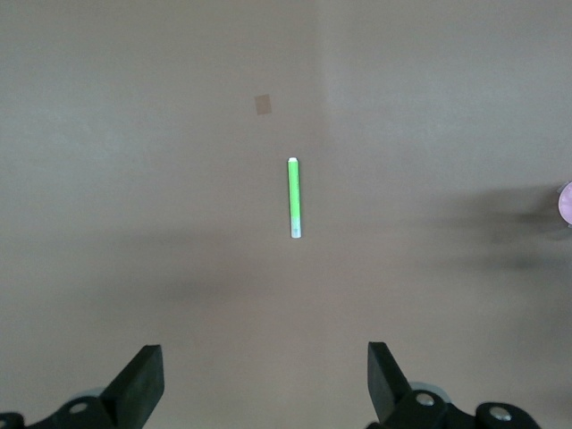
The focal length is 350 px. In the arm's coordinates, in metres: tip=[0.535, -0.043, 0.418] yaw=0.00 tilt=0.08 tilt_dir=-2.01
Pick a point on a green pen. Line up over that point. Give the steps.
Green pen: at (292, 163)
Spot straight below the gripper: (291, 215)
Error right in the picture ~ 0.004 m
Error up in the picture ~ 0.086 m
Picture right, in the arm's axes = (cos(yaw), sin(yaw)) = (cos(0.00), sin(0.00)) = (1.000, 0.000)
Picture up, in the arm's axes = (-sin(yaw), cos(yaw)) = (0.000, 1.000)
Move = error right * picture right + error up * picture up = 0.004 * (1.000, 0.000) + 0.086 * (0.000, 1.000) = (0.004, 0.086) m
Target = tip + move = (0.535, -0.043) + (0.004, 0.086) = (0.539, 0.043) m
Distance to move = sqrt(0.004**2 + 0.086**2) = 0.086 m
Lined up before moving (within 0.02 m)? 0.086 >= 0.02, so no
